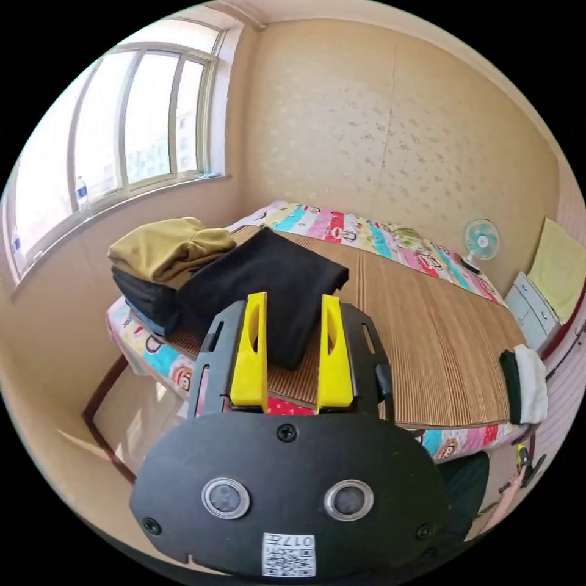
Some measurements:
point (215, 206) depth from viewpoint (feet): 5.3
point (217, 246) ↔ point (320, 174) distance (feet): 5.8
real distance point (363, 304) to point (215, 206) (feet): 6.0
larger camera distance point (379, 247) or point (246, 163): point (246, 163)
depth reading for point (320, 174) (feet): 5.4
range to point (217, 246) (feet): 1.5
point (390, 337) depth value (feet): 1.9
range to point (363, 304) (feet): 2.3
